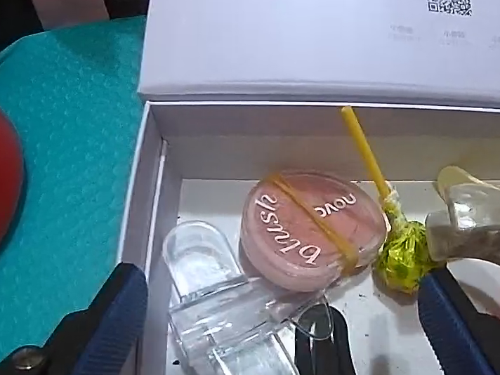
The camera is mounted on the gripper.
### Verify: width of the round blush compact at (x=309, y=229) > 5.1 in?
no

